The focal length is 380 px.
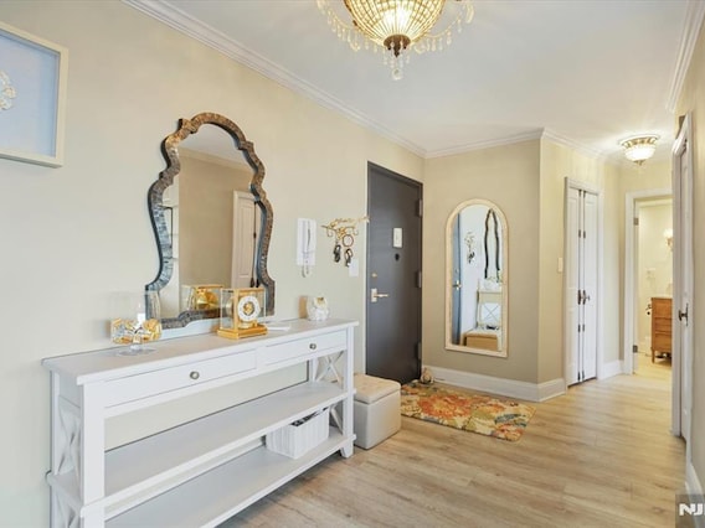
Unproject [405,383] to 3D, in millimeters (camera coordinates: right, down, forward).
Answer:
(560, 1267, 4059)

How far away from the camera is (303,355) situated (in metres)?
2.25

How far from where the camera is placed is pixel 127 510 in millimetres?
1790

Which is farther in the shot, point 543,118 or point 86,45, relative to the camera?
point 543,118

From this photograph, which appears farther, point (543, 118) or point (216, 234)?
point (543, 118)

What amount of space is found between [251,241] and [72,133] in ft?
3.38

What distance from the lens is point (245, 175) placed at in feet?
7.78

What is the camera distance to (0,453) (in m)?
1.44

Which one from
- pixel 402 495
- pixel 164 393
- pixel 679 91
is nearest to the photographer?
pixel 164 393

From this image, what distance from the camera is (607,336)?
4.58 metres

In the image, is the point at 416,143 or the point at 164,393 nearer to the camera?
the point at 164,393

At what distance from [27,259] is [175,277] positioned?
1.94 ft

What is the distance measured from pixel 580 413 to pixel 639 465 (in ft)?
3.00

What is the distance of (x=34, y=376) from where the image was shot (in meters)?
1.52

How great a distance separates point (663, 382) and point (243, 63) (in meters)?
5.29

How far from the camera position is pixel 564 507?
6.57 feet

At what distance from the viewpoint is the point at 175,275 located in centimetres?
198

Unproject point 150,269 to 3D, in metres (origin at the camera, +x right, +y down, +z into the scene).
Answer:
(-0.99, 0.03, 1.89)

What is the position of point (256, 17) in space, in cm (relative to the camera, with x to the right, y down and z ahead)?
(-51, -131, 205)

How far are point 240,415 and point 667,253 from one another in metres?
6.76

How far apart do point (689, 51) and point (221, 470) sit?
11.8 ft

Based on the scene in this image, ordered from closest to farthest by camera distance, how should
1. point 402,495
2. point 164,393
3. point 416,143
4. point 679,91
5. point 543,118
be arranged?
point 164,393
point 402,495
point 679,91
point 543,118
point 416,143

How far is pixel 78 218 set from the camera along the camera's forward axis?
1661 mm
